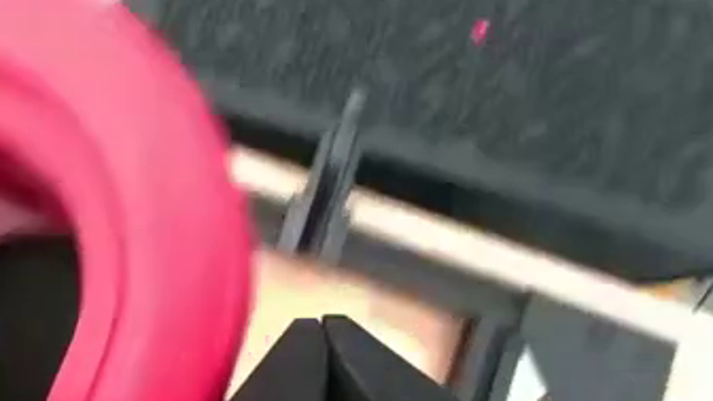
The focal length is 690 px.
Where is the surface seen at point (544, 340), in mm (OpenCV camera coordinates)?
(72, 56, 281)

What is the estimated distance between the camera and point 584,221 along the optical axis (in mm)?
578

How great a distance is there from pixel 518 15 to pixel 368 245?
0.379 metres

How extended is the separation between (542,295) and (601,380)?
0.039 m

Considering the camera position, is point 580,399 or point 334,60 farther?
point 334,60

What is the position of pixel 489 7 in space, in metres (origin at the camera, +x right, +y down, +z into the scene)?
(0.107, -0.160, 0.597)

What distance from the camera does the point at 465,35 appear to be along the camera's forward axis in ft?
1.938

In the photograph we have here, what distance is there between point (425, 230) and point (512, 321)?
51 mm

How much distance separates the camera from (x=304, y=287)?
0.291m

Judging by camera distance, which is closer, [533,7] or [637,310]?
[637,310]

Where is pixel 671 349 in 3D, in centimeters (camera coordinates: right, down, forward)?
(12.1, 5.8, 28.5)

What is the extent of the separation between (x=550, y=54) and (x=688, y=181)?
0.487ft

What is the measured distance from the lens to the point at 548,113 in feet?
1.926

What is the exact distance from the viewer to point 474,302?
0.941 ft

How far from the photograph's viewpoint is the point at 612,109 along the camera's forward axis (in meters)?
0.594

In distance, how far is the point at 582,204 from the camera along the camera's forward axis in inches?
22.69

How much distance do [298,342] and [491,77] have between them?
0.523 m

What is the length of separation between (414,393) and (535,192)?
515 mm

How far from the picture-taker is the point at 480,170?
1.874ft

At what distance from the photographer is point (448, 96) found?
57.9 centimetres
